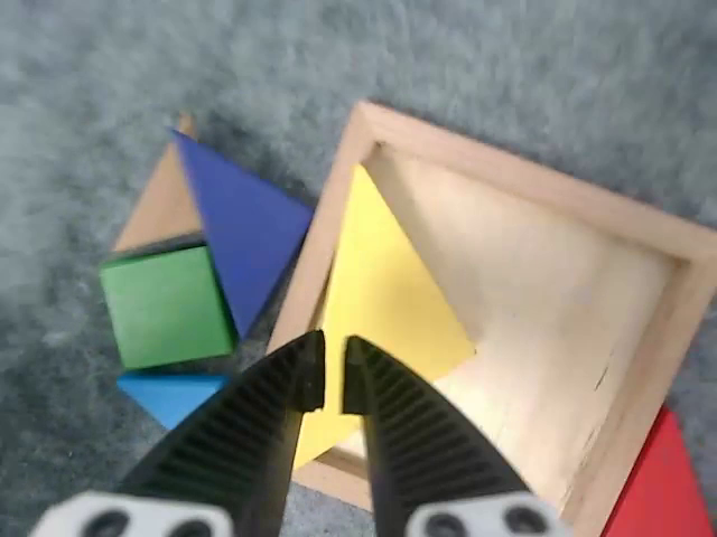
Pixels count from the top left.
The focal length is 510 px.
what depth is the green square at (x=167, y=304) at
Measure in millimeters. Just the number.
165

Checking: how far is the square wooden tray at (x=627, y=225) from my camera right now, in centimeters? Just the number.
15.1

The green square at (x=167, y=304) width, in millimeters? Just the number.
38

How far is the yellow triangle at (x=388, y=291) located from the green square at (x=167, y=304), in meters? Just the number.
0.071

